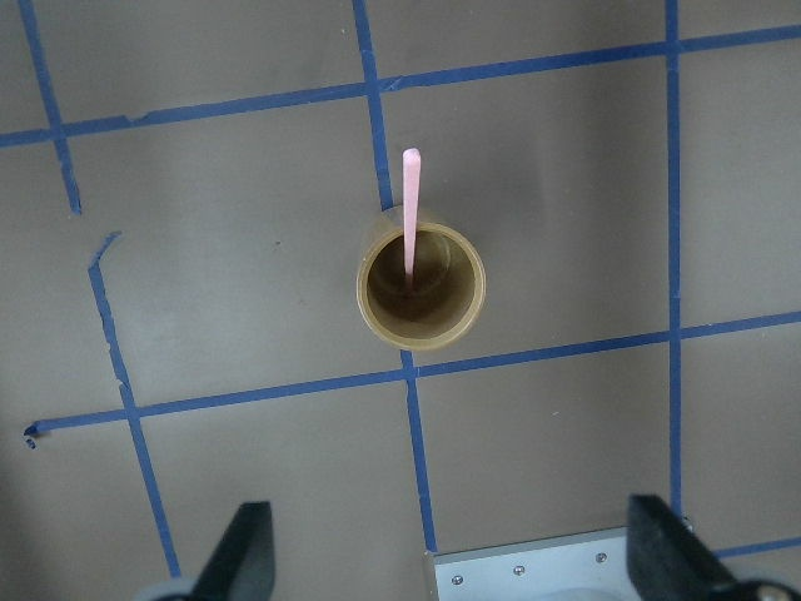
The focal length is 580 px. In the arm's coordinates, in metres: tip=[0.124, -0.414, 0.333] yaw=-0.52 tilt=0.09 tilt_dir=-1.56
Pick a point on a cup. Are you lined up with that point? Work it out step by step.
Cup: pixel (432, 316)
Where the gripper would land: (400, 299)
Error right in the image ≈ 0.021 m
Error up in the image ≈ -0.005 m
Image right, in the arm's axes = (cos(yaw), sin(yaw)) = (cos(-0.52), sin(-0.52)) = (0.868, -0.497)
Image up, in the arm's axes = (-sin(yaw), cos(yaw)) = (0.497, 0.868)
Move = error right · image right + error up · image up = 0.021 · (0.868, -0.497) + (-0.005) · (0.497, 0.868) = (0.016, -0.015) m
Target = tip + move = (0.124, -0.414) + (0.016, -0.015) = (0.140, -0.429) m
Length of the move = √(0.016² + (-0.015)²) = 0.022 m
Lined up (within 0.02 m)? 0.022 ≥ 0.02, so no
